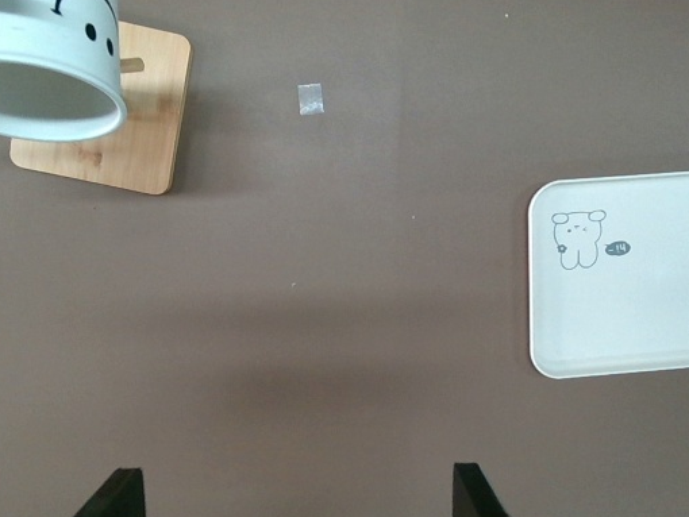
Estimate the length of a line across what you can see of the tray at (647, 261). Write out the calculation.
True span ≈ 21.7 cm
Edges: (640, 176), (654, 368)
Span in the image = √((654 − 640)² + (368 − 176)²) = 193 px
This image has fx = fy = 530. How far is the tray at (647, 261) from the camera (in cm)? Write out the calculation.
Depth = focal length × true span / span in the image = 530 × 21.7 / 193 = 59.6 cm
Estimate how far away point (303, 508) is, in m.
0.60
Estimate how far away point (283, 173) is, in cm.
54.5
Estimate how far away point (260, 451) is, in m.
0.59
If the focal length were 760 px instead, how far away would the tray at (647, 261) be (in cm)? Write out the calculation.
Depth = focal length × true span / span in the image = 760 × 21.7 / 193 = 85.5 cm
